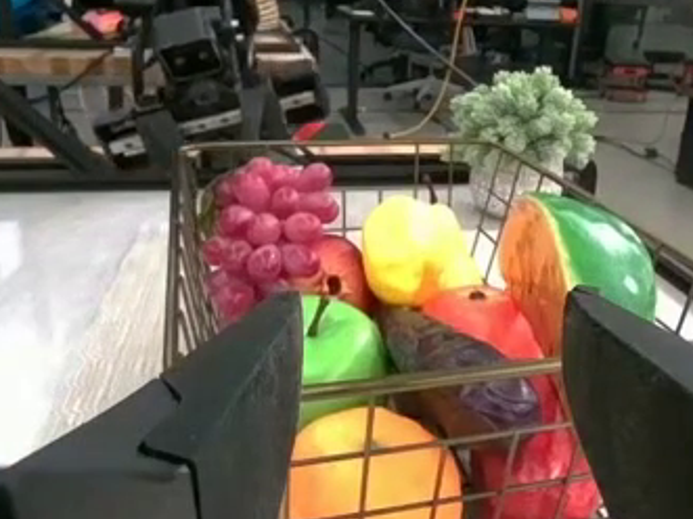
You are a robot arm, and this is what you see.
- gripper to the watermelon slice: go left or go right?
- right
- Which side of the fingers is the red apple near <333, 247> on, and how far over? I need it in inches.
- left 1.6 in
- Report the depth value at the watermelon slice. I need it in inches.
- 11.4 in
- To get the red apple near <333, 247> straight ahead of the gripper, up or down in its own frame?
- down
